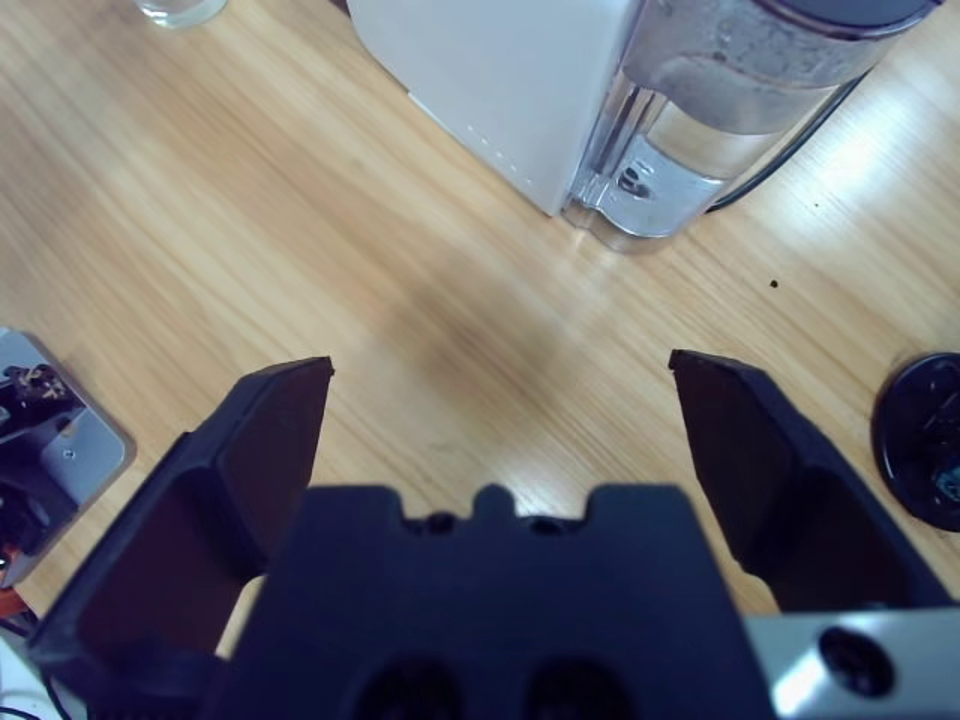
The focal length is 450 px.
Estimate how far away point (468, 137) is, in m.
0.274
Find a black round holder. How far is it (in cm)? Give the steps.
Position in the image: (923, 458)
Edges: (915, 359), (915, 516)
Span in the image = 516 - 359 = 157 px
Actual span ~ 9.6 cm
Distance = focal length * actual span / span in the image = 450 * 9.6 / 157 = 27.5 cm
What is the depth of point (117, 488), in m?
0.252
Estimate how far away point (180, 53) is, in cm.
28.6
